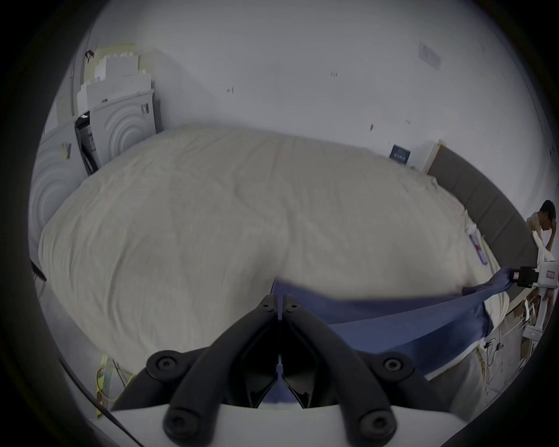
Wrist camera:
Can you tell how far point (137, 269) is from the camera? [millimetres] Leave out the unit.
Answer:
209
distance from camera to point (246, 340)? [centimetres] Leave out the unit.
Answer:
6.0
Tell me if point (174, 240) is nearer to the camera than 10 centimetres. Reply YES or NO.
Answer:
NO.
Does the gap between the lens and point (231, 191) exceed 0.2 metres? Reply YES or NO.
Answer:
YES.
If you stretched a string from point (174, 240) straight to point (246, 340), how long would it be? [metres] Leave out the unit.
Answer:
0.275
